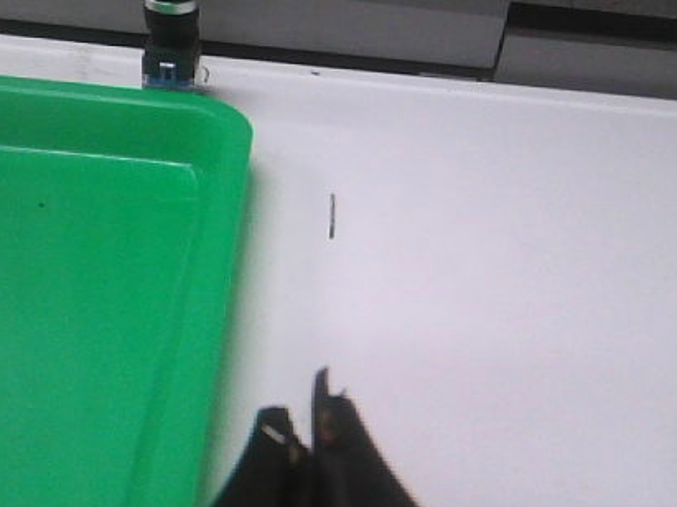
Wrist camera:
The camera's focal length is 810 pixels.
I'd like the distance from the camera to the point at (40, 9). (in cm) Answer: It's 50.7 centimeters away.
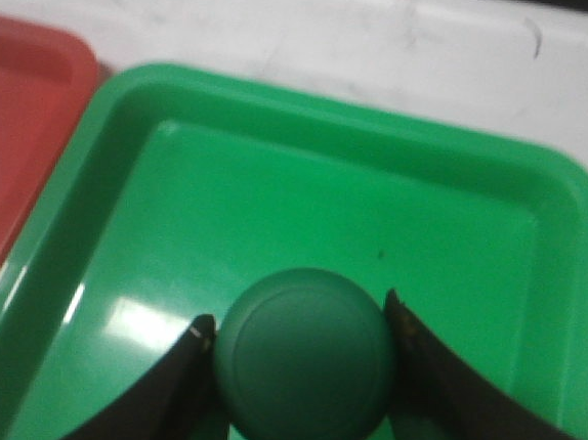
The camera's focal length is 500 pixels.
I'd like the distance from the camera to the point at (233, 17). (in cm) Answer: It's 31.5 centimeters away.
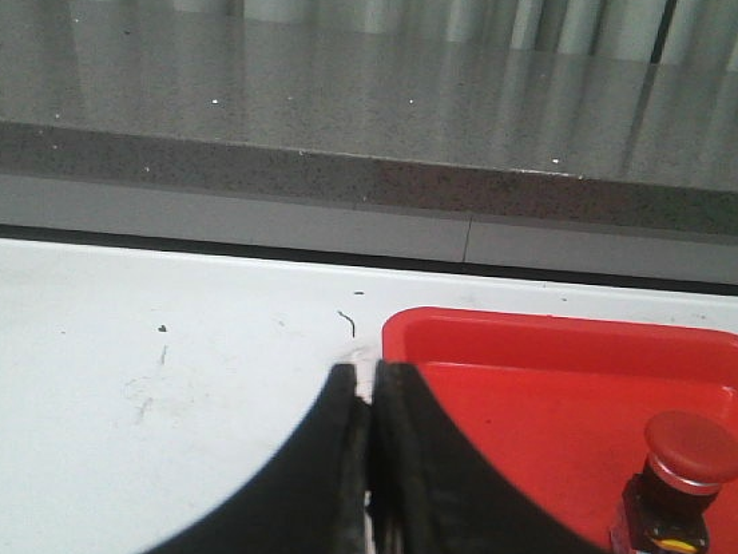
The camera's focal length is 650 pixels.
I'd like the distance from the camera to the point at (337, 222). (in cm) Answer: It's 53.9 centimeters away.
